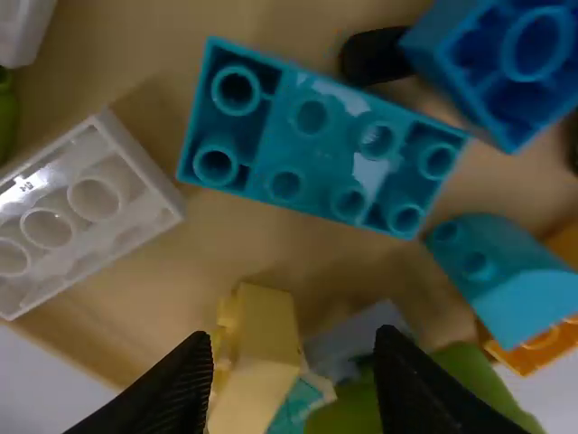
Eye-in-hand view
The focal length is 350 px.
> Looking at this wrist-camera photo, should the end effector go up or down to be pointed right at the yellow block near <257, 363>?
Down.
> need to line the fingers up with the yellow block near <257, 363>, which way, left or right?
Left.
